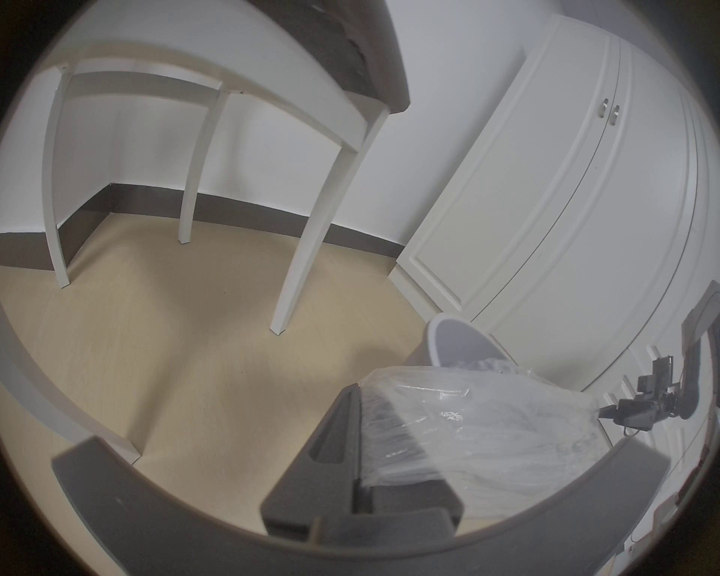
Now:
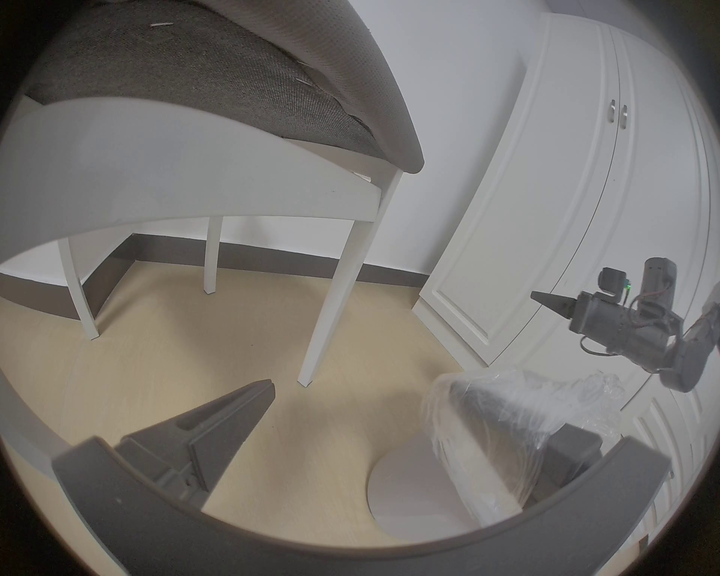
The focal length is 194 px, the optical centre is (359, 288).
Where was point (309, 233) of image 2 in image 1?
[289, 190]
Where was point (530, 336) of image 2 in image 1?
[502, 304]
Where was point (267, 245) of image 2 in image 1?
[246, 199]
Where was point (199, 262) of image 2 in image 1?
[175, 213]
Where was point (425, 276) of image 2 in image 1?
[402, 246]
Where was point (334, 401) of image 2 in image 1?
[307, 350]
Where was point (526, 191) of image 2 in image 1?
[508, 168]
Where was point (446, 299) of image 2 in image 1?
[422, 265]
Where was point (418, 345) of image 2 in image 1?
[392, 308]
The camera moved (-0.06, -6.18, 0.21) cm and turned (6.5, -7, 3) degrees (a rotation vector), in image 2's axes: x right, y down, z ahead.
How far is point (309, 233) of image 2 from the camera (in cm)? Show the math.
Same point in image 1: (289, 190)
Lens distortion: too large to triangulate
Estimated depth ≈ 67.3 cm
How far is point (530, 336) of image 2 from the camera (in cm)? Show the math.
Same point in image 1: (502, 304)
Lens distortion: too large to triangulate
Estimated depth ≈ 44.8 cm
